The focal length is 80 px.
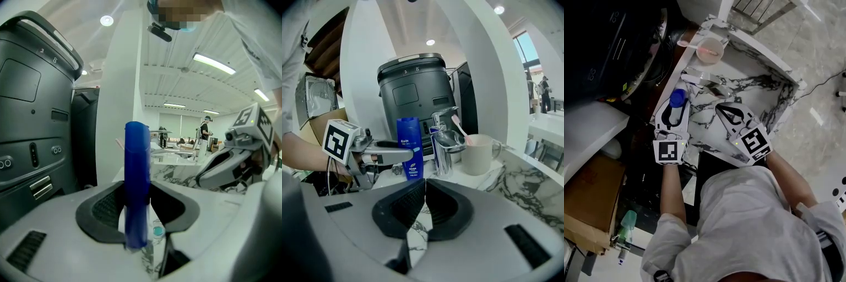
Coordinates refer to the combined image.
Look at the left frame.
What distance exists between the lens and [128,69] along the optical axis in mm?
443

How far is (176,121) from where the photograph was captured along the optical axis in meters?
5.45

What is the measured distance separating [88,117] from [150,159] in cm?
70.8

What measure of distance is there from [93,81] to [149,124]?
15.588ft

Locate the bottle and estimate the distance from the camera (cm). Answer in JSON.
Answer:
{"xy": [137, 181], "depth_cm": 9.1}

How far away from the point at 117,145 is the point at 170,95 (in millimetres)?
4261

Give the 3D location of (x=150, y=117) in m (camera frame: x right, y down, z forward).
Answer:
(0.692, -1.621, 5.783)

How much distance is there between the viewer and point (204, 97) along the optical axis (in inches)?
131.33

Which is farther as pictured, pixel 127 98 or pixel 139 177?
pixel 127 98

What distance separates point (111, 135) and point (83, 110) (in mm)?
390

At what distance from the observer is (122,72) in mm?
447

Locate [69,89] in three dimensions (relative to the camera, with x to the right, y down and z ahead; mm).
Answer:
(-388, -284, 323)

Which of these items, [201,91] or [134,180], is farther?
[201,91]

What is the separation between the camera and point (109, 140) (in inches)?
19.57

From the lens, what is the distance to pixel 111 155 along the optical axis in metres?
0.51

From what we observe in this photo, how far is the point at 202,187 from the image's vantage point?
11.9cm

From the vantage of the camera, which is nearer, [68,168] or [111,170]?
[68,168]

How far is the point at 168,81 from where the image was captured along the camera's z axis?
2652 mm
